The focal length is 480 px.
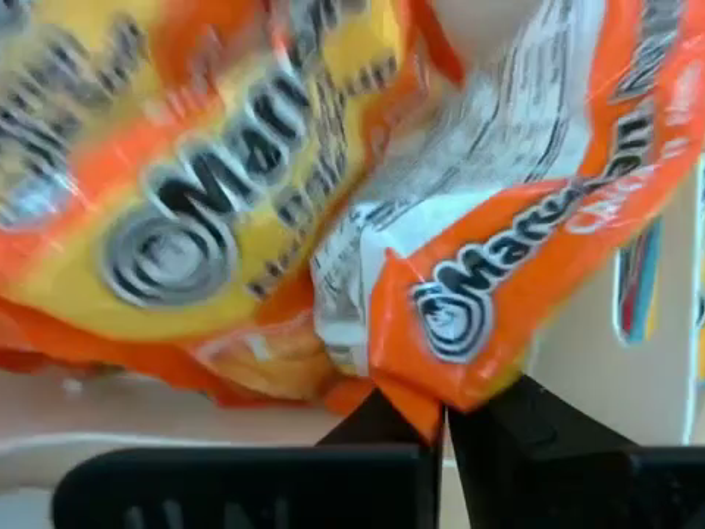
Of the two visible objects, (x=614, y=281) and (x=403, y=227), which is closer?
(x=403, y=227)

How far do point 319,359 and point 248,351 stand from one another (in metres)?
0.02

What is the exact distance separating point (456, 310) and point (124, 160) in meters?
0.06

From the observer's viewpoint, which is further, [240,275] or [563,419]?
[240,275]

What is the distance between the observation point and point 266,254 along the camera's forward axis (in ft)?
0.34

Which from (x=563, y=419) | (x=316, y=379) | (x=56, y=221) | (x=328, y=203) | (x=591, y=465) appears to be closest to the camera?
(x=591, y=465)

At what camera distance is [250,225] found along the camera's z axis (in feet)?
0.32

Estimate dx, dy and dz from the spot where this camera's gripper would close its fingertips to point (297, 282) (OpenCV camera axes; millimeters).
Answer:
(-34, -16, 7)

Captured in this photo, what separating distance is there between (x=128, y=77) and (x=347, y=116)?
0.173ft

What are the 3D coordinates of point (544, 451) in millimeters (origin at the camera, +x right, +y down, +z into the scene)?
(23, 22, 54)

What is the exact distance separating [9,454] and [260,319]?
13.4 cm

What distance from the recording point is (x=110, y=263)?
0.09m

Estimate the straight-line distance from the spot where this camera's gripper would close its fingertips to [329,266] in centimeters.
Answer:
3.3

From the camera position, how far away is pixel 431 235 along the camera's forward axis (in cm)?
7.6

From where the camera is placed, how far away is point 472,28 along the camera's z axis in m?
0.19

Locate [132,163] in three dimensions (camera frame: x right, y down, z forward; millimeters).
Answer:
(-38, -18, 88)

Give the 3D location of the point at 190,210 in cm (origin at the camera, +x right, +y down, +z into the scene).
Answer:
(-3.0, -1.0, 9.1)

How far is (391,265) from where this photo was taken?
0.08 m

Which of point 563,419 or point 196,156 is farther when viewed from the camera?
point 196,156

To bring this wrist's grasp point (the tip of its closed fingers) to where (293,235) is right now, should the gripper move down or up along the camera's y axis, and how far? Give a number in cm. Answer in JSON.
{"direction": "up", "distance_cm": 2.6}

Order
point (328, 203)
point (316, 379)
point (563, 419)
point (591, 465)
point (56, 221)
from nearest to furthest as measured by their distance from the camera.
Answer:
point (591, 465) < point (563, 419) < point (56, 221) < point (328, 203) < point (316, 379)

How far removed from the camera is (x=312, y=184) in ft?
0.34

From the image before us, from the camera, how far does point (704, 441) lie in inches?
7.13

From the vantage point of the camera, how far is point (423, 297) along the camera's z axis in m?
0.07

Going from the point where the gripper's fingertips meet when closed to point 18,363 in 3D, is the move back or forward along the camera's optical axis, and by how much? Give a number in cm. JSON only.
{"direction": "forward", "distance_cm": 2.6}
